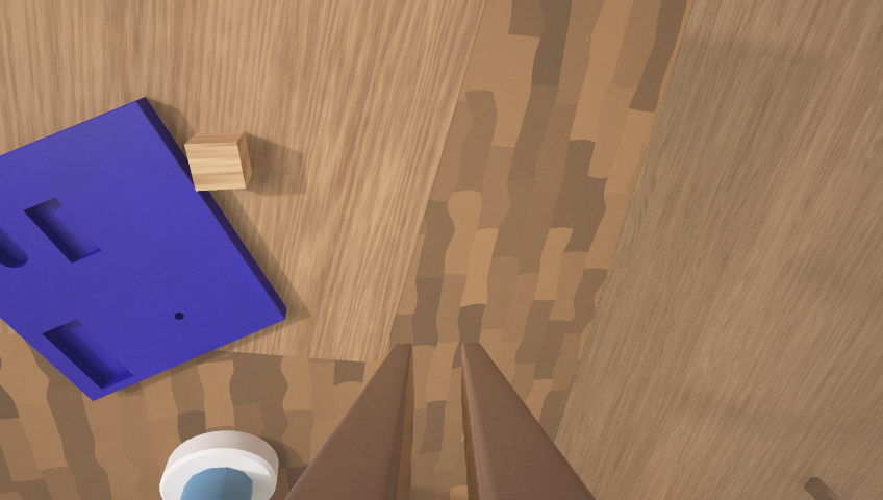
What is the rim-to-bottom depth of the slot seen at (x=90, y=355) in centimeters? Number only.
1

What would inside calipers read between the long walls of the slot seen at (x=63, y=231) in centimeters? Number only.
2

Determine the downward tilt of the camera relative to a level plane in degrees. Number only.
60

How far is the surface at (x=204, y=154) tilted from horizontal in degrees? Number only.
0

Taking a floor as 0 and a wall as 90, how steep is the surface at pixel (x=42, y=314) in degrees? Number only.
0

